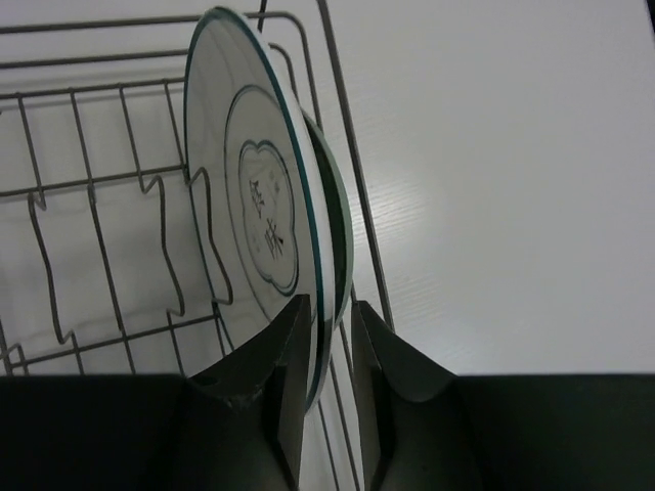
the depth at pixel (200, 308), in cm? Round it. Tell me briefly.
In camera coordinates, pixel (200, 308) has a depth of 30 cm.
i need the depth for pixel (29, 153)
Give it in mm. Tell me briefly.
The estimated depth of pixel (29, 153) from the camera is 276 mm.
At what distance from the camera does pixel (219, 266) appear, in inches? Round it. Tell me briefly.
The depth of pixel (219, 266) is 11 in.
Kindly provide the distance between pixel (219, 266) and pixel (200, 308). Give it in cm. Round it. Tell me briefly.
Pixel (219, 266) and pixel (200, 308) are 4 cm apart.
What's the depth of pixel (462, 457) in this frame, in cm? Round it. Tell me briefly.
Pixel (462, 457) has a depth from the camera of 4 cm.
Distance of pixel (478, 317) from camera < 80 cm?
Yes.
